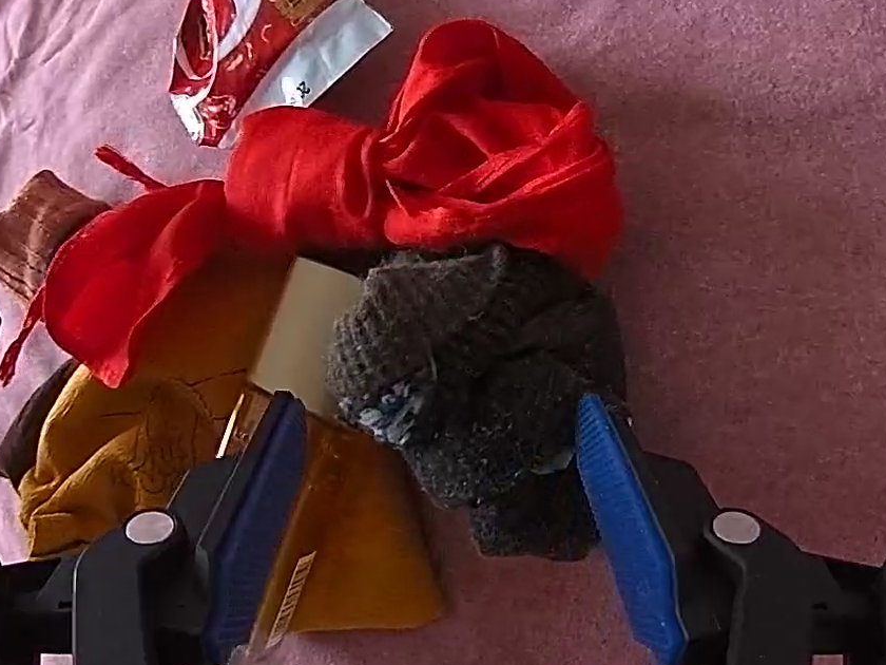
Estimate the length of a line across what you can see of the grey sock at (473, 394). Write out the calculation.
Physical size ≈ 5.7 cm
Opposite edges: (447, 508), (508, 246)
Size in the image = sqrt((508 - 447)^2 + (508 - 246)^2) = 269 px
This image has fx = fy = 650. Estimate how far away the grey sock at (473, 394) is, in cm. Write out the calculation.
Distance from the camera = focal length * physical size / size in the image = 650 * 5.7 / 269 = 13.8 cm
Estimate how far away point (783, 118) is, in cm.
14.1
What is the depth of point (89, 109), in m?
0.252
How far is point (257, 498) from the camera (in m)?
0.090
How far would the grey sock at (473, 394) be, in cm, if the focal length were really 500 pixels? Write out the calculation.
Distance from the camera = focal length * physical size / size in the image = 500 * 5.7 / 269 = 10.6 cm
